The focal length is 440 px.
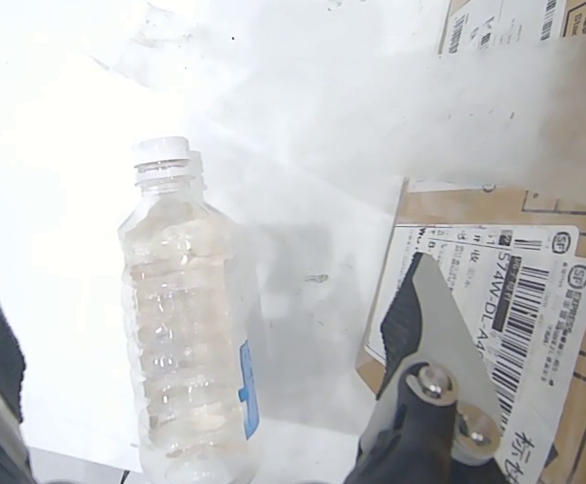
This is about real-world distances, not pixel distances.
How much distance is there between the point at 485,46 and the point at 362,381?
194 mm

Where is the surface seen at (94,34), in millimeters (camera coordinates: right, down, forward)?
(-113, -122, 232)

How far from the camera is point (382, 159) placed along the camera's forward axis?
27.1cm

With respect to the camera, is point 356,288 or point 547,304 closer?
point 547,304

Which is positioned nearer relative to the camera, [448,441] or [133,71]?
[448,441]

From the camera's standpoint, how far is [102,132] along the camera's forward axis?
23.9 cm

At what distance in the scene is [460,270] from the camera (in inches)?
7.88

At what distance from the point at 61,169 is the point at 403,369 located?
0.223 metres

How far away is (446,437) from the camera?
87 mm

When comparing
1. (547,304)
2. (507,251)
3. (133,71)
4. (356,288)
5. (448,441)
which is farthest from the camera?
(356,288)

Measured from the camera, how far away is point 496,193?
0.189 metres

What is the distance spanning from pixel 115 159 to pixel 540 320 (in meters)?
0.214

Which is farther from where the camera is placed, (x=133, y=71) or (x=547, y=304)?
(x=133, y=71)

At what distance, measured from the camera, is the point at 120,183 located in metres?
0.245

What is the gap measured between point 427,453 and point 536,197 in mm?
116

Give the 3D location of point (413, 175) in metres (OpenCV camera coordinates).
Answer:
(0.069, -0.039, 0.274)

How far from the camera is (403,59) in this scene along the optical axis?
0.266 metres

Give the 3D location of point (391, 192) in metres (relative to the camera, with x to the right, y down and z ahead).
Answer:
(0.057, -0.030, 0.274)

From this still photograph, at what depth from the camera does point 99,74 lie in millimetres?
235

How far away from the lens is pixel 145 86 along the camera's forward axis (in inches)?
9.49

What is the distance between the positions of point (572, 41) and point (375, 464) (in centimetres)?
15.4

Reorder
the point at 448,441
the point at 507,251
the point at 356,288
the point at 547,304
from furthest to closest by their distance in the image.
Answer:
the point at 356,288, the point at 507,251, the point at 547,304, the point at 448,441

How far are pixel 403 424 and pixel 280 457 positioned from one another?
0.223 meters
